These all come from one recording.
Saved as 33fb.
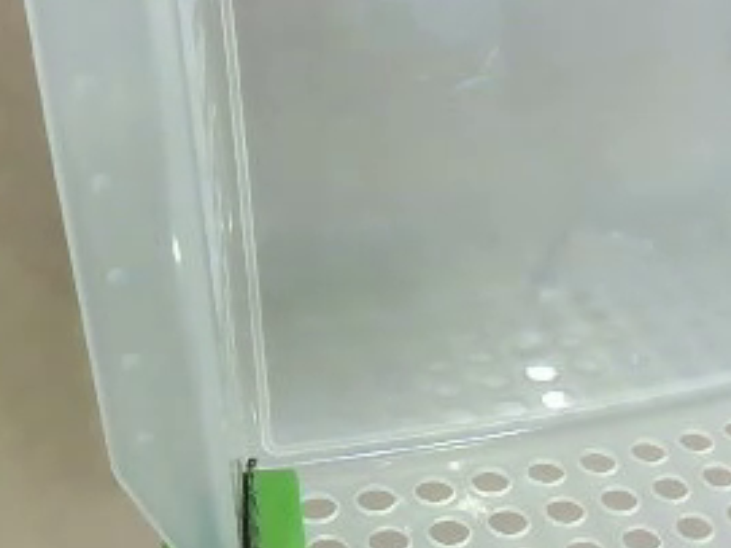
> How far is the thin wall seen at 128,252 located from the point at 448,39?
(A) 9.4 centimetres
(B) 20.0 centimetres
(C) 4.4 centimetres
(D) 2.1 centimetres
A
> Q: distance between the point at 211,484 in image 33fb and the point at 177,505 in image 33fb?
0.5 centimetres
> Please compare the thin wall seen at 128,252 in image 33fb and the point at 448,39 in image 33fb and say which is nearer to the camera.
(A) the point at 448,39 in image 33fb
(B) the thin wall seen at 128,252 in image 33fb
B
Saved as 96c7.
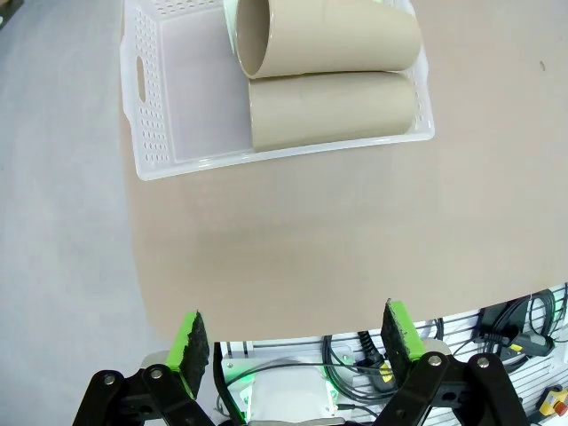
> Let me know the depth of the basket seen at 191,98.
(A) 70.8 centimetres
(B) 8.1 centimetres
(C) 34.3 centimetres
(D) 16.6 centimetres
C
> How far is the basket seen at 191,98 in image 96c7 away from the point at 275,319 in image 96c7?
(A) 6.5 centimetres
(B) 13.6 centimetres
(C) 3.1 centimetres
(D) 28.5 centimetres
D
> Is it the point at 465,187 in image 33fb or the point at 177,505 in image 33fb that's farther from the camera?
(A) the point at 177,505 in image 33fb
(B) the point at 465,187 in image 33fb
B
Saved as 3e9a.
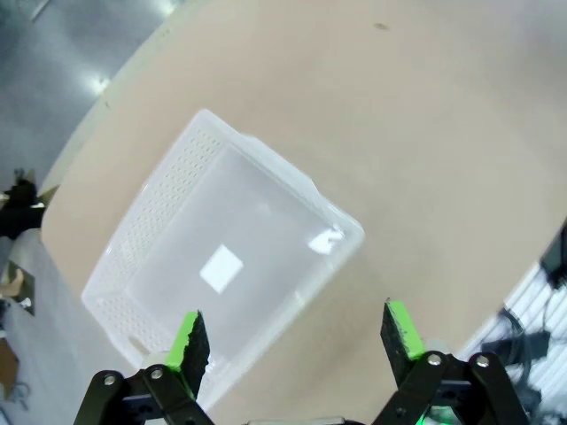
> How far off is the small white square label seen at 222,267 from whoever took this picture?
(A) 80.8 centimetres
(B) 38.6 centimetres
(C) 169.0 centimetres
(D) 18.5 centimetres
B
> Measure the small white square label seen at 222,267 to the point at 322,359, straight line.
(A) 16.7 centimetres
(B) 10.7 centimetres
A
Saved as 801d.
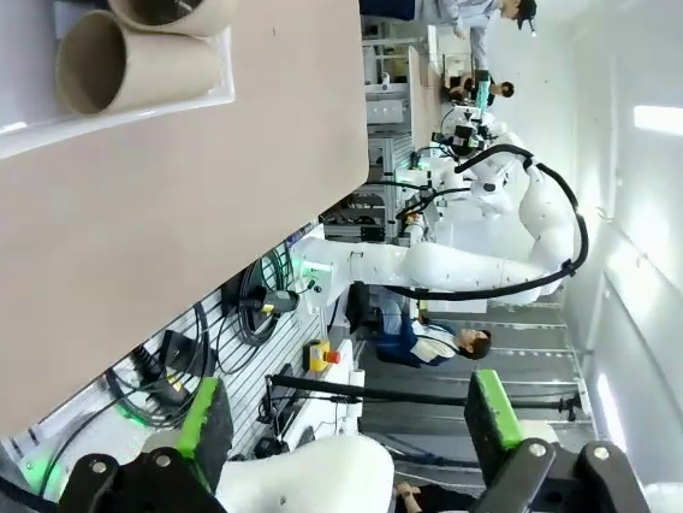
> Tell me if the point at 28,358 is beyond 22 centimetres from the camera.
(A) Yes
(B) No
A
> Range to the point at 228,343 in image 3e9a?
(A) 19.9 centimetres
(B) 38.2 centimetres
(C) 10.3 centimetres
B
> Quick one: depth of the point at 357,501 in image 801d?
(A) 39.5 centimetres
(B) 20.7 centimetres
A
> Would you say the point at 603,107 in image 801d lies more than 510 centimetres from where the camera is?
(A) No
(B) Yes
A
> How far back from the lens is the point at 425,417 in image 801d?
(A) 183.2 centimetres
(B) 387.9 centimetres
B
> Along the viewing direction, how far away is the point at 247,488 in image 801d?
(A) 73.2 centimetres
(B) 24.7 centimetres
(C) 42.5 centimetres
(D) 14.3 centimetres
C
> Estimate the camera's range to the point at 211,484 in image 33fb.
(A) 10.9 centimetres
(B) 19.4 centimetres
A
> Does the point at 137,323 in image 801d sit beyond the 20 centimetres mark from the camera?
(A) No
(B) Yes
B
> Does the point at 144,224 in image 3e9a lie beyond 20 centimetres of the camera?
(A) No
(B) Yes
B
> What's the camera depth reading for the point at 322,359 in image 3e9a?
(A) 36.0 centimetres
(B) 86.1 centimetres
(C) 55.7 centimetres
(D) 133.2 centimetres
A
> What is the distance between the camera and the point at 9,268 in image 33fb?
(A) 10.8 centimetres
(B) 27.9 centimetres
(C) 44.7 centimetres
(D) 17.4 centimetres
D
